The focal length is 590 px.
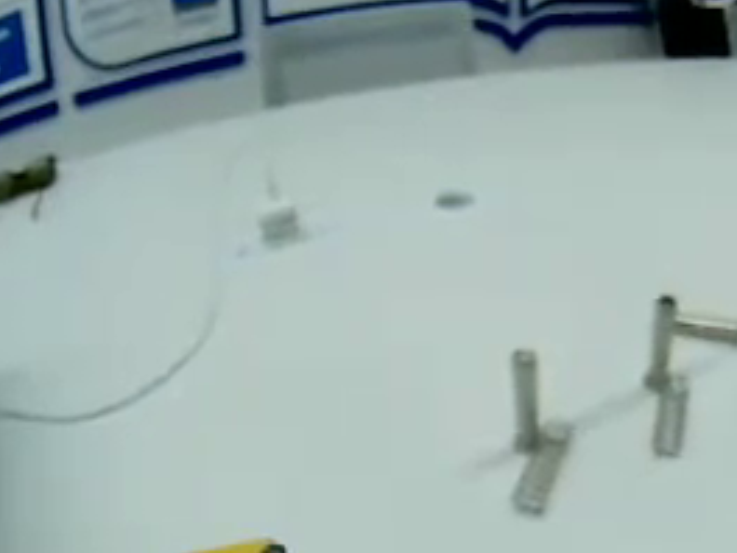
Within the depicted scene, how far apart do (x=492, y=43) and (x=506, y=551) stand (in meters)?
2.321

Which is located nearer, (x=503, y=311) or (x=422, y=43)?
(x=503, y=311)

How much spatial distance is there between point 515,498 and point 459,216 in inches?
13.04

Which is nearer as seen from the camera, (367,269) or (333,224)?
(367,269)

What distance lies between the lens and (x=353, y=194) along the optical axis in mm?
632

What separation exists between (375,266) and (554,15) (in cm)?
218.7

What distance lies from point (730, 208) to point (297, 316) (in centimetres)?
40.8

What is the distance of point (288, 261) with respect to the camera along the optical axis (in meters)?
0.519

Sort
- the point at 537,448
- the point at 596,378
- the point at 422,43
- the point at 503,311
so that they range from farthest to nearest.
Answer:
the point at 422,43
the point at 503,311
the point at 596,378
the point at 537,448

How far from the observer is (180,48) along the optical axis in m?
2.015

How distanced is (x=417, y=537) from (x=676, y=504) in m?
0.123

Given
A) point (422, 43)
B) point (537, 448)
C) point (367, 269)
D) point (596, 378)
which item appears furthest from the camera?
point (422, 43)

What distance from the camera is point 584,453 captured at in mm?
277

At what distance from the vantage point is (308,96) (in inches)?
44.95

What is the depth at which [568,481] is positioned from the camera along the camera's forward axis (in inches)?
10.39

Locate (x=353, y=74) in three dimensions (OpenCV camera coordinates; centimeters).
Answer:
(-4.8, -39.2, 113.1)

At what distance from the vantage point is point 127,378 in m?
0.405

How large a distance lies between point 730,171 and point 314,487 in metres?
0.556

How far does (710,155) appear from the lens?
2.025 ft

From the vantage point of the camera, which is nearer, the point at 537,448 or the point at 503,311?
the point at 537,448

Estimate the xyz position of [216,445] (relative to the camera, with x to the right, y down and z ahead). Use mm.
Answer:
(-95, 96, 334)

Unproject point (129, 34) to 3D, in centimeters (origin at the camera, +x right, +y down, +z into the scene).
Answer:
(-94.6, -83.3, 194.0)

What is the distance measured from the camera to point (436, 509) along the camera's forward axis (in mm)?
268
